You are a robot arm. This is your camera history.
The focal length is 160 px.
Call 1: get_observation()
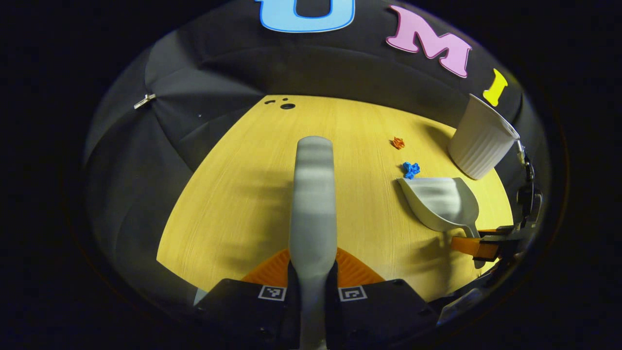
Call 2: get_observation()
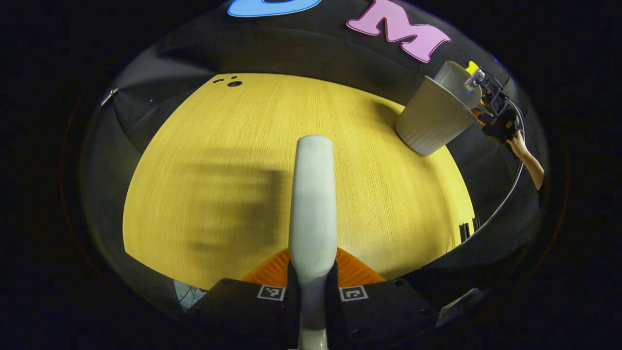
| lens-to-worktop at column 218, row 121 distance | 0.320 m |
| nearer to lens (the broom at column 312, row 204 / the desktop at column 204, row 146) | The broom |
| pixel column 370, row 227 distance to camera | 0.258 m |
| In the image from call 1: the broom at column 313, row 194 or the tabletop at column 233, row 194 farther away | The tabletop |
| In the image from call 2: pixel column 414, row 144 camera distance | 0.389 m |
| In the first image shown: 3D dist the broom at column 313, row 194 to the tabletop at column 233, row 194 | 0.205 m |
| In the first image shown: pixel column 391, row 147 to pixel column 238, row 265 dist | 0.450 m |
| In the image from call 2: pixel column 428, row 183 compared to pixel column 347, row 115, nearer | Pixel column 428, row 183 |
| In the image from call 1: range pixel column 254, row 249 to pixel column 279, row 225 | 0.060 m |
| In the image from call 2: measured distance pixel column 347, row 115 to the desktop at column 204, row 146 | 0.402 m |
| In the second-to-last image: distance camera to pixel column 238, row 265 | 0.181 m |
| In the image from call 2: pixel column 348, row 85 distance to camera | 0.563 m |
